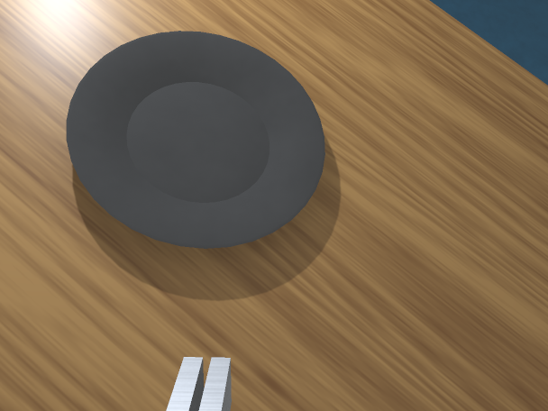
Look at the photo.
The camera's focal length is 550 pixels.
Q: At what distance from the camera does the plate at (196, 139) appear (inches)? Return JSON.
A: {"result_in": 17.8}
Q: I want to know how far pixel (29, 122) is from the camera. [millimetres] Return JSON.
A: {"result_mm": 428}
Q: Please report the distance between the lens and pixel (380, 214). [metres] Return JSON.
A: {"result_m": 0.465}
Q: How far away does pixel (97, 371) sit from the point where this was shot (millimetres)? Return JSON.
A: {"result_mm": 359}
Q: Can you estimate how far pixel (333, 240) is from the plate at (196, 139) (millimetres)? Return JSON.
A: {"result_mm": 138}
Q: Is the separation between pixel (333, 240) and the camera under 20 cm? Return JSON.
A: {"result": false}
